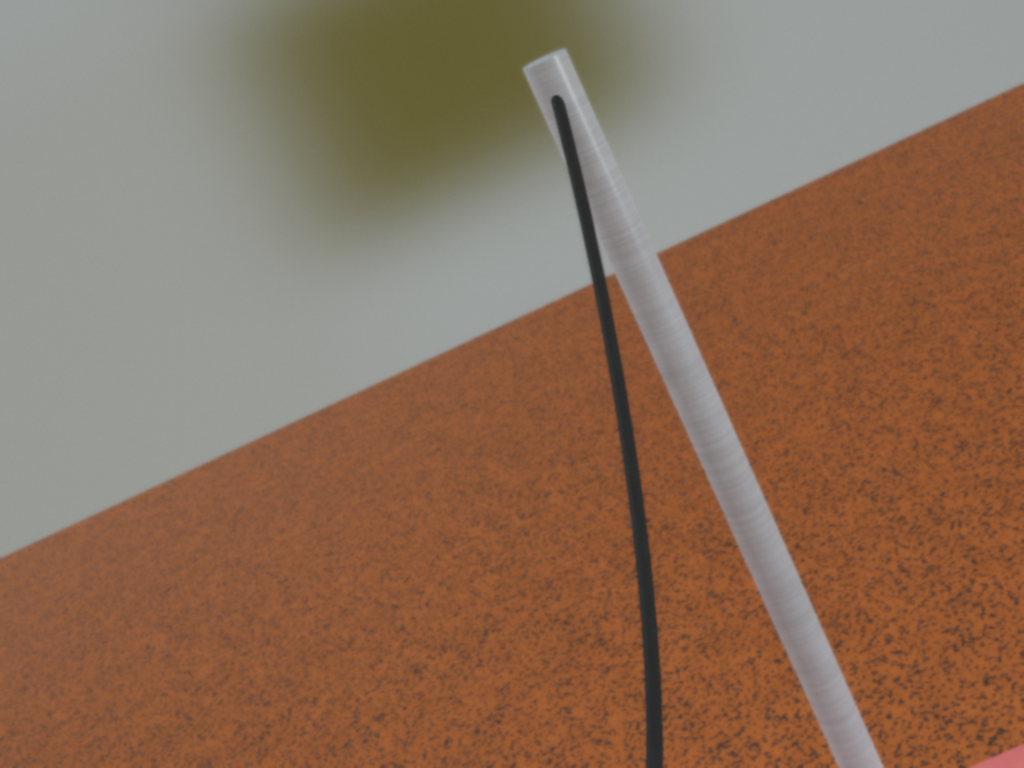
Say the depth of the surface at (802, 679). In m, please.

0.62 m.

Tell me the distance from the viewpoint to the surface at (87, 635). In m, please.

3.87 m.

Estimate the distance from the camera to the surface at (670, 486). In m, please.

3.09 m.

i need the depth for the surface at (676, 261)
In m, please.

4.64 m.

